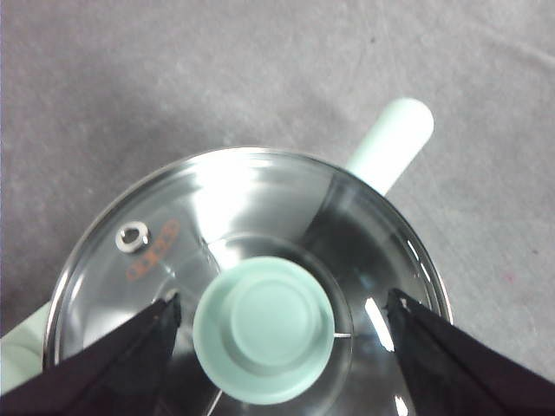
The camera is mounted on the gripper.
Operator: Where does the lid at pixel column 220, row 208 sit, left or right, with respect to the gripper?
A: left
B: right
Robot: A
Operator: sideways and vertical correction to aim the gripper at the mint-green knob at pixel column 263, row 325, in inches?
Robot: Left by 0.3 in, down by 0.1 in
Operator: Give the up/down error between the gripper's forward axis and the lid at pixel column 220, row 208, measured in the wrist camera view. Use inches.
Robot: Up by 0.3 in
